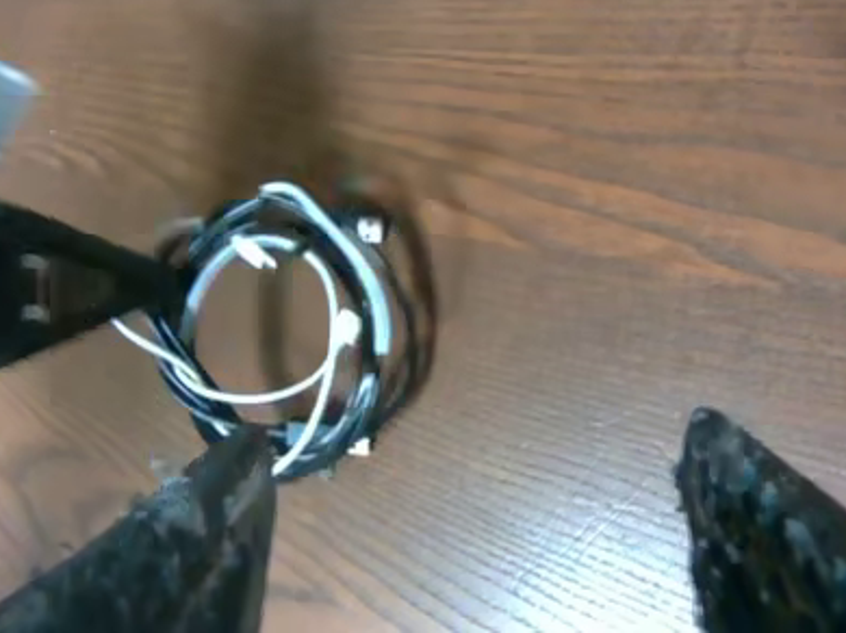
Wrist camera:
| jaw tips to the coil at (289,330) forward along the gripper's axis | 25.0 centimetres |
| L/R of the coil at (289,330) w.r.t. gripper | left |
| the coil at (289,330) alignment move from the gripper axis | left by 9.3 centimetres, down by 13.0 centimetres |
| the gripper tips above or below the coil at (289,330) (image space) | below |
